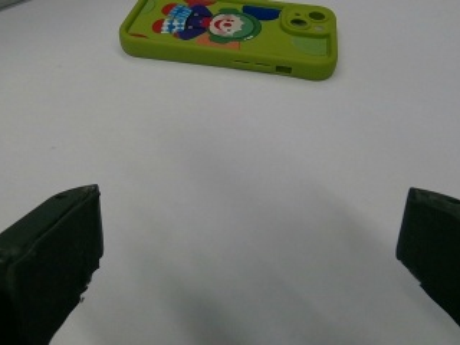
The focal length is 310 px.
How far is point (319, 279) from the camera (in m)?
0.14
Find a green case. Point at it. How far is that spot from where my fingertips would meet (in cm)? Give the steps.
Where the fingertips would meet: at (243, 190), depth ≈ 11.2 cm
Green case: at (253, 35), depth ≈ 21.9 cm
Ahead = object depth − fingertip depth = 21.9 − 11.2 = 10.7 cm
Right of the fingertips ≈ 1.6 cm
Down from the fingertips ≈ -10.3 cm
Straight-line distance = √(ahead² + right² + down²) = √(10.7² + 1.6² + (-10.3)²) = 14.9 cm
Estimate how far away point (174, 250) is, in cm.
14.2
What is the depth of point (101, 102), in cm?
19.5
